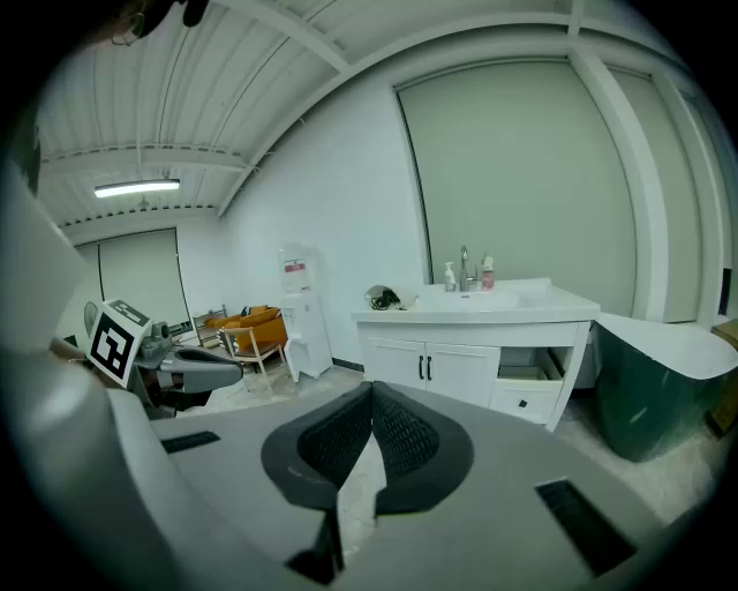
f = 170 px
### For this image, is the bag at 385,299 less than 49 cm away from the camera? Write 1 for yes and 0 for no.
0

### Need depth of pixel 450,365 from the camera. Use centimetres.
65.4 cm

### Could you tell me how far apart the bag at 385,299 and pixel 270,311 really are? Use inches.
69.9 in

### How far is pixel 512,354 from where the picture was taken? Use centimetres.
55.9 cm

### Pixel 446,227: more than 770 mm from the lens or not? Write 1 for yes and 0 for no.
1

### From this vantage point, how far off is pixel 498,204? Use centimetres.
89.3 cm

